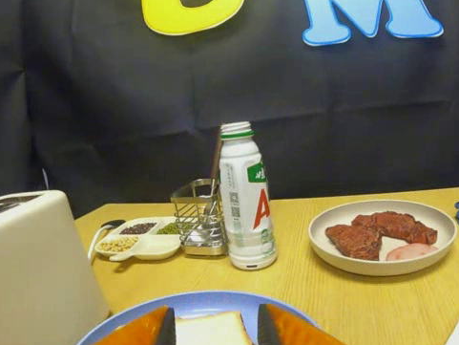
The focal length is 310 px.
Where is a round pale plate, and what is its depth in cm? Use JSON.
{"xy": [339, 215], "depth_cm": 45.2}
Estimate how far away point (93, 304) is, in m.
0.258
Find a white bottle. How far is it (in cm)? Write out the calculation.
Pixel: (241, 167)
Opposite edges: (221, 199), (267, 192)
Apparent span = √((267 - 221)² + (199 - 192)²) = 47 px
Physical span ≈ 5.6 cm
Depth = focal length · physical span / apparent span = 310 · 5.6 / 47 = 36.9 cm
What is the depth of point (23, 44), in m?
0.767
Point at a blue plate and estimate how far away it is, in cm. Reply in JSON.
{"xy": [195, 304], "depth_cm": 27.0}
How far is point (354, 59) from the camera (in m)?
0.572
